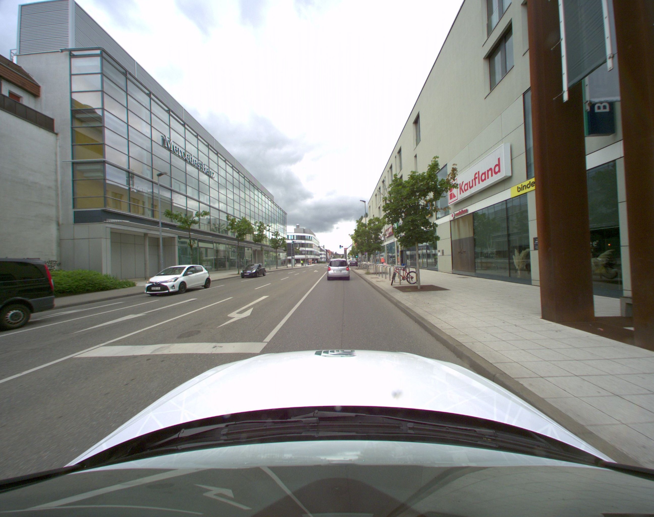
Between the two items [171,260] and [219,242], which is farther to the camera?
[219,242]

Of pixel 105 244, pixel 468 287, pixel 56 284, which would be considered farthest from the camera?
pixel 105 244

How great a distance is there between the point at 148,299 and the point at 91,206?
1457 cm

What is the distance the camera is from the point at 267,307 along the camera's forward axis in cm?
808

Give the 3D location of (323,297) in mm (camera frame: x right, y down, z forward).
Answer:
(-339, 1617, 9900)

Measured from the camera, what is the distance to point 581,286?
494 cm

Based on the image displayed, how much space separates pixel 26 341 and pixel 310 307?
644cm

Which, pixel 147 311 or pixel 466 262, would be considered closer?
pixel 147 311

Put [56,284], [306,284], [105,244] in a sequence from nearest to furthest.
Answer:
[56,284], [306,284], [105,244]

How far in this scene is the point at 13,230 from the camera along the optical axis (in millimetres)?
14879

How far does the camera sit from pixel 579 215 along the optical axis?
16.3 ft

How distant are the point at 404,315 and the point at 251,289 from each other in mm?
9447

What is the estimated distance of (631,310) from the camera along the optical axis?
3646 mm

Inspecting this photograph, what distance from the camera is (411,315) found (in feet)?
20.4

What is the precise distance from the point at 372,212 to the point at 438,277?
46.0 metres

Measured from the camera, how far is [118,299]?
487 inches

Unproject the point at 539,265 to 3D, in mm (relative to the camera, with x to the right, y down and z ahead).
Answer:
(4451, 190, 5252)

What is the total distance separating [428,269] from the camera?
2271 cm

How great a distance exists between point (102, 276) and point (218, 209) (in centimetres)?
1922

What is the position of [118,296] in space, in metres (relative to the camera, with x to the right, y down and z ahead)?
(-10.94, 2.00, 12.58)

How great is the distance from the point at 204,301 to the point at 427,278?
40.0ft

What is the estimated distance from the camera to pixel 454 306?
6.85m

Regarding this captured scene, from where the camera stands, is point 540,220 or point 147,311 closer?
point 540,220
